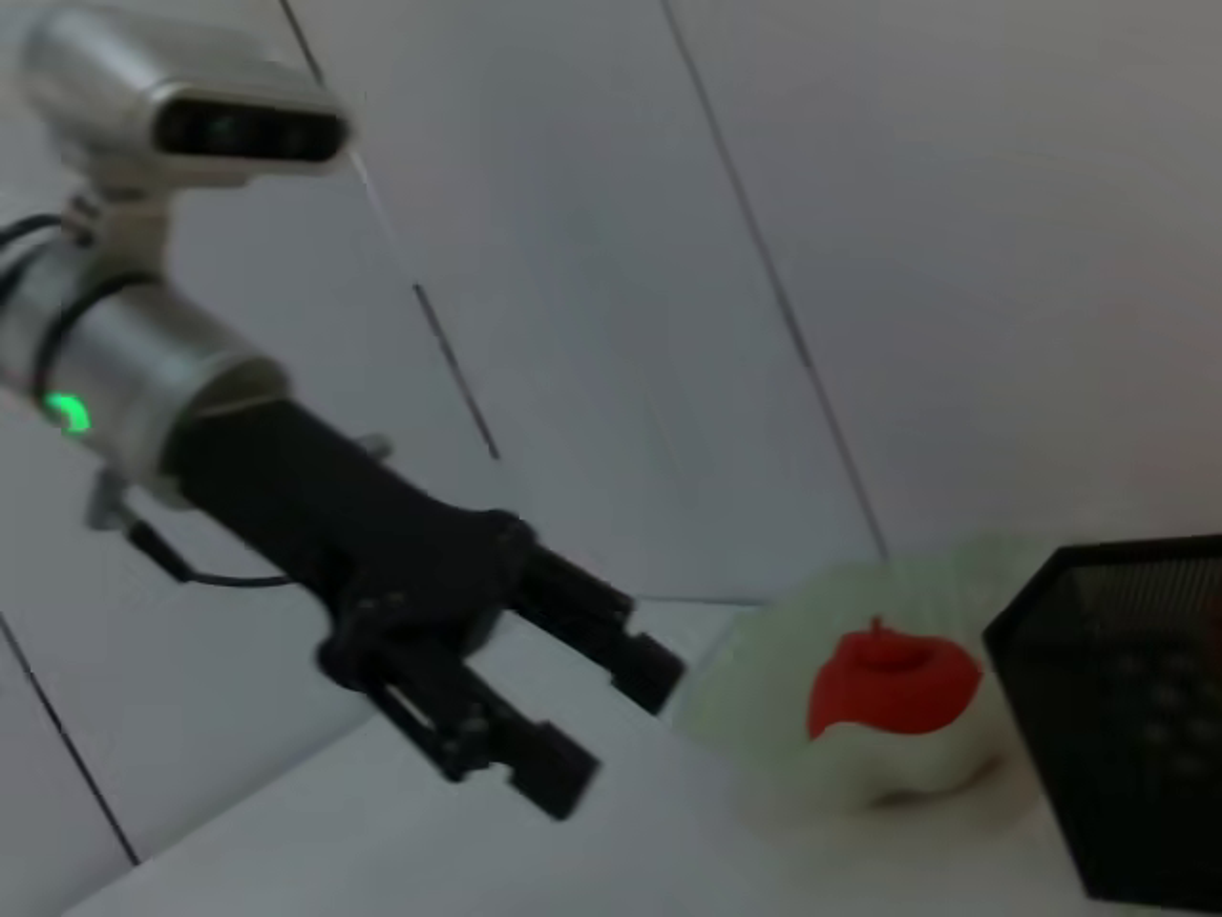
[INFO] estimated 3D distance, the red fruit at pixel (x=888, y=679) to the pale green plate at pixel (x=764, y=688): 0.102 meters
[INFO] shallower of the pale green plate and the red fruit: the red fruit
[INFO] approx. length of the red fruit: 0.074 meters
